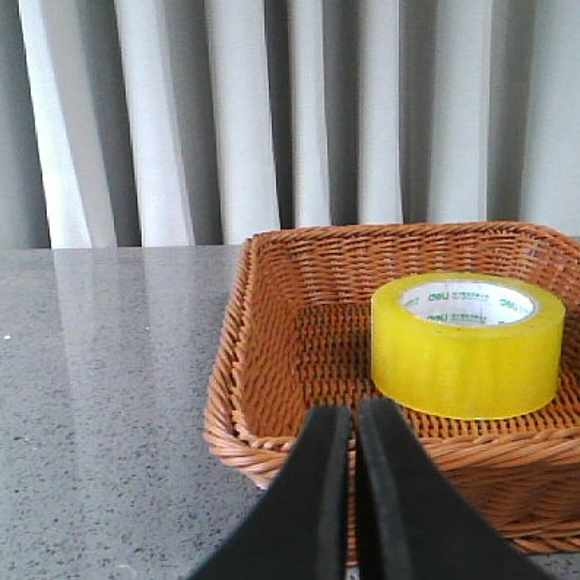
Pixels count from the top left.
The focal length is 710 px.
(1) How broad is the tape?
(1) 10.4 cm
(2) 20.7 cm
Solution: 1
